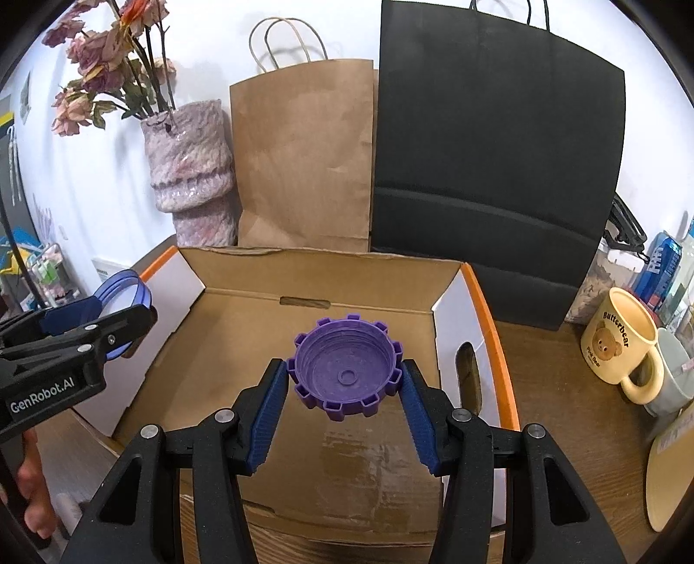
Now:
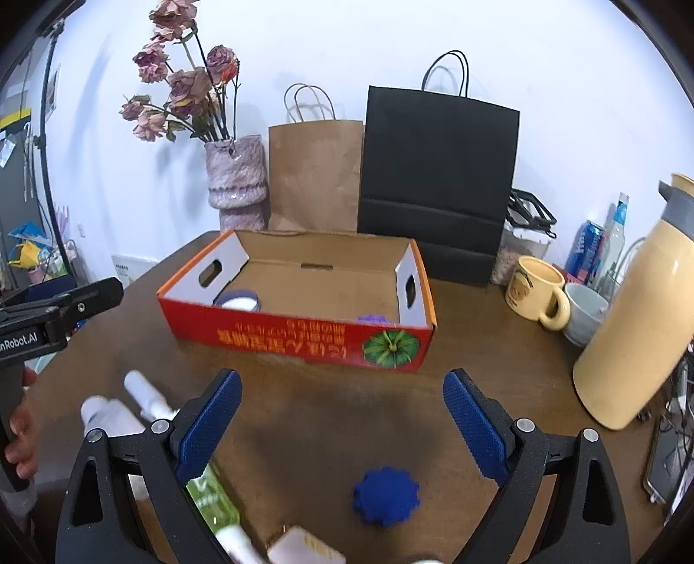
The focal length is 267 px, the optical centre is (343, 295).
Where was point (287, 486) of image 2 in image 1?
out of view
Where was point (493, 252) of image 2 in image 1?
[578, 283]
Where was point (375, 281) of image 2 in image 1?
[400, 326]
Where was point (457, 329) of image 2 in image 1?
hidden
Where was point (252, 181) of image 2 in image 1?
[205, 167]
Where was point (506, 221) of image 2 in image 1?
[602, 239]
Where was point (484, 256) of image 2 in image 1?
[565, 288]
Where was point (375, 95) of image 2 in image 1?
[396, 13]
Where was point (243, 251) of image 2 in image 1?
[194, 277]
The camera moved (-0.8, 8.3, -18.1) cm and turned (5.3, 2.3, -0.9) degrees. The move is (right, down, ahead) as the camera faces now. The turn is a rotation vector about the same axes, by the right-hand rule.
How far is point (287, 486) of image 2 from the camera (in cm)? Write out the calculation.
Match in image 1: out of view, so can't triangulate
Estimated depth ~ 17.4 cm
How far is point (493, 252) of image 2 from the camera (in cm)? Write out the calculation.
Match in image 1: (578, 283)
Lens distortion: too large to triangulate
Estimated depth ~ 40.1 cm
